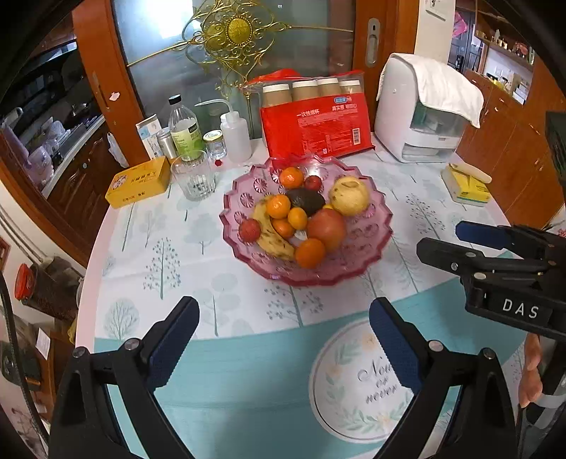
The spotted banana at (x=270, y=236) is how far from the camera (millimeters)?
approximately 326 millimeters
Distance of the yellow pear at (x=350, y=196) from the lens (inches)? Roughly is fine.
approximately 13 inches
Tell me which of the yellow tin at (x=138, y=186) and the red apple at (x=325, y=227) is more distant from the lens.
the yellow tin
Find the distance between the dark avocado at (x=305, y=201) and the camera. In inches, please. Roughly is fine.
approximately 14 inches
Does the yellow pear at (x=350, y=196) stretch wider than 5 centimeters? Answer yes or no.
yes
